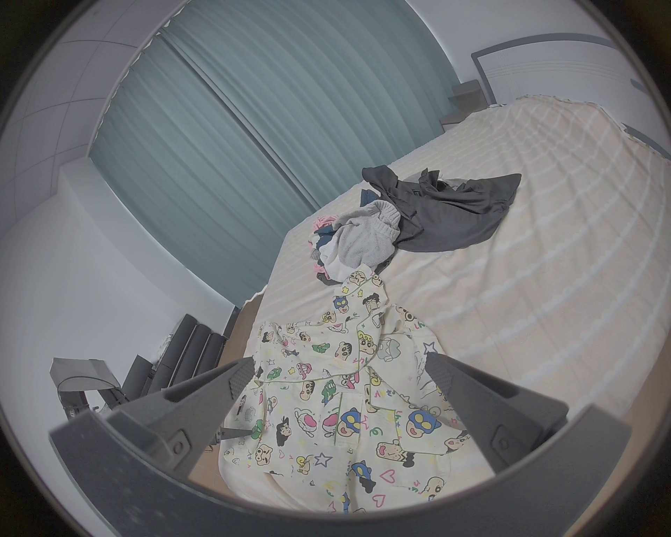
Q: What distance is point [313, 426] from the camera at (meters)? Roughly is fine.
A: 0.27 meters
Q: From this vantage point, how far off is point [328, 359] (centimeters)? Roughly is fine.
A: 37 centimeters
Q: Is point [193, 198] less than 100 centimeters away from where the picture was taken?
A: no
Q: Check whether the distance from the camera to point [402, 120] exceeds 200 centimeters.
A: no
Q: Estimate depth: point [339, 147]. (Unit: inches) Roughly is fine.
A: 50 inches
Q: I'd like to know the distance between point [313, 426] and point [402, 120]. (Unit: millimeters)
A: 1799 millimeters
